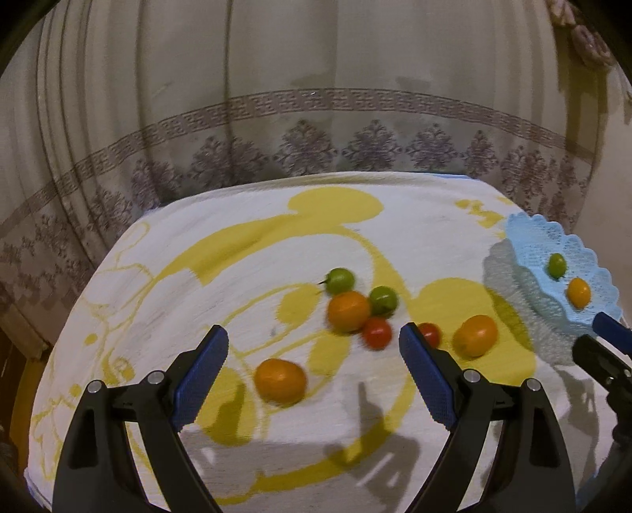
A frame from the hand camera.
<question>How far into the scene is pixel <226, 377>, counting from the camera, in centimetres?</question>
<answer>17.9</answer>
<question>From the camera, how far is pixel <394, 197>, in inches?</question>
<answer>15.6</answer>
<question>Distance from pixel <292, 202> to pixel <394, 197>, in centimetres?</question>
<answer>17.4</answer>
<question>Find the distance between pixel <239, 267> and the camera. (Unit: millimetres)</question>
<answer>280</answer>
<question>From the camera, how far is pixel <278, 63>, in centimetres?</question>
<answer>34.6</answer>
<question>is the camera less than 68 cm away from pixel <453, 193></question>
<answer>Yep</answer>
